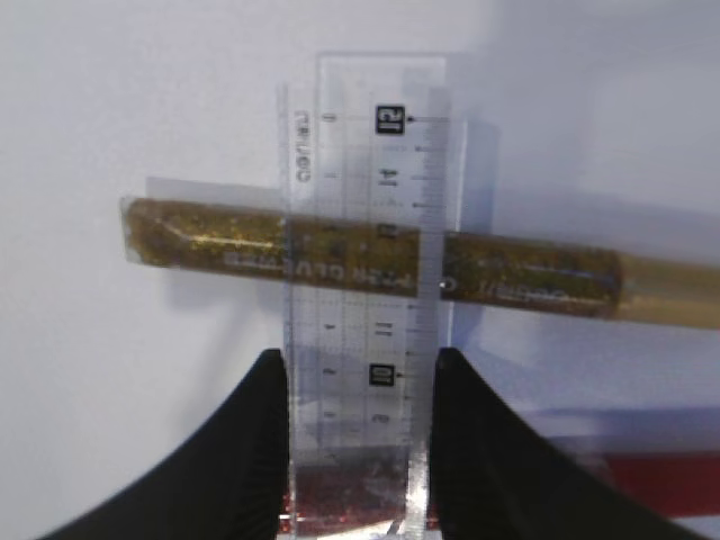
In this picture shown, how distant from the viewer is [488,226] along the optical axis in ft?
0.361

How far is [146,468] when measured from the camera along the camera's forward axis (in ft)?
0.458

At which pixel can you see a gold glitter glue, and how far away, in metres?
(225, 241), 0.103 metres

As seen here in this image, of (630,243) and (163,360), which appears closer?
(630,243)

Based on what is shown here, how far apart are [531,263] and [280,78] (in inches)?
2.31

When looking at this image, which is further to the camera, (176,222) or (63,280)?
(63,280)

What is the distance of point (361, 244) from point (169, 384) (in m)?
0.063

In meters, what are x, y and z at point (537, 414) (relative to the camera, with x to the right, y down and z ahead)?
(0.039, 0.037, 0.123)

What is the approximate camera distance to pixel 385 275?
0.340ft

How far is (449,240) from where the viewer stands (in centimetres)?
10.2

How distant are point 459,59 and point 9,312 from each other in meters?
0.115

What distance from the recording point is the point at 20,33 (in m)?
0.109

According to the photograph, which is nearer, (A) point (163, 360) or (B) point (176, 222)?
(B) point (176, 222)

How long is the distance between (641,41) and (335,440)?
9.7cm

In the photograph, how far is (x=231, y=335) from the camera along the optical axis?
125 mm

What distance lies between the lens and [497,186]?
0.353ft

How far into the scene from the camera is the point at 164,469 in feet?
0.247

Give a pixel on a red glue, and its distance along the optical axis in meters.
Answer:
(664, 477), 0.116 meters

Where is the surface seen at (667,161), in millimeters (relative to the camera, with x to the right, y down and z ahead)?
(57, -16, 103)

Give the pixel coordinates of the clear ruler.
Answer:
(367, 225)
